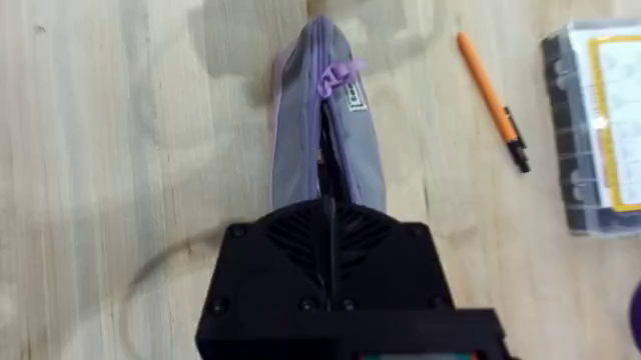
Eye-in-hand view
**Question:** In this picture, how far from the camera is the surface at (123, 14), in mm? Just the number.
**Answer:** 310

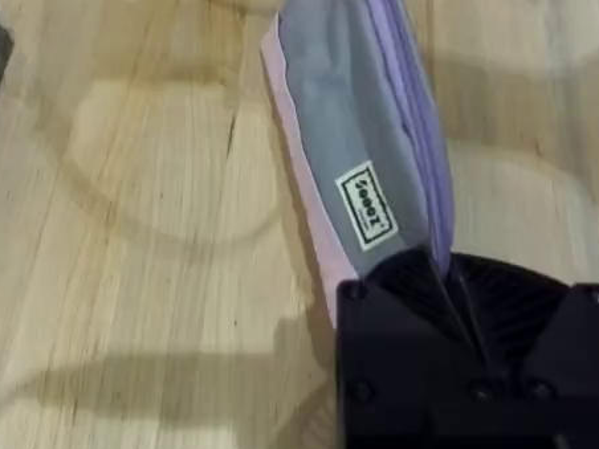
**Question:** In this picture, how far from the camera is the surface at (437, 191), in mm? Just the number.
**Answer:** 194

